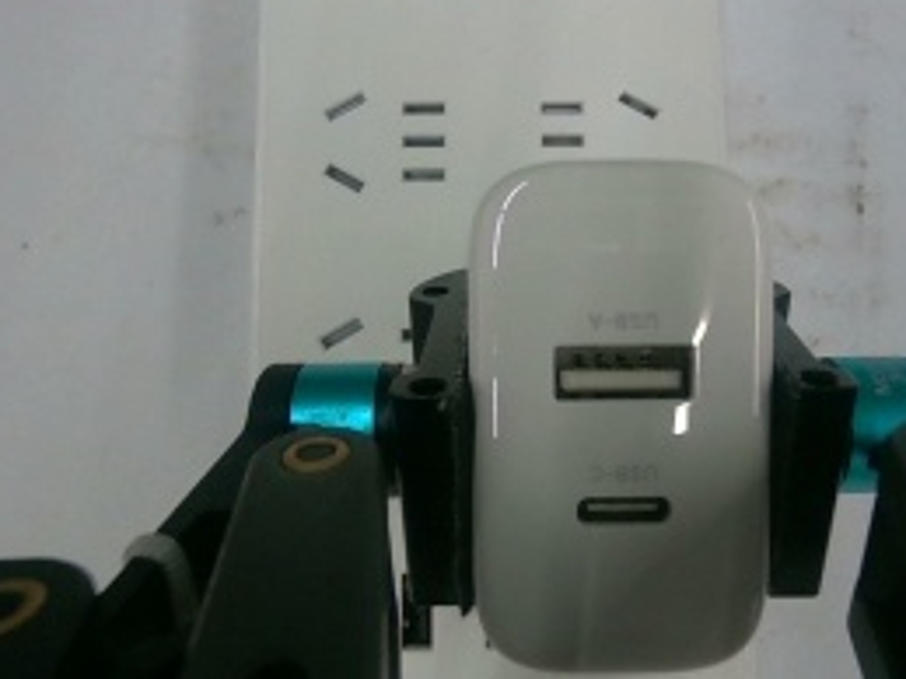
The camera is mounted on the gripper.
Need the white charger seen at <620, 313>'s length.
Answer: It's 0.060 meters long.
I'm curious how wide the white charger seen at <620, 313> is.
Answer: Maybe 0.034 meters.
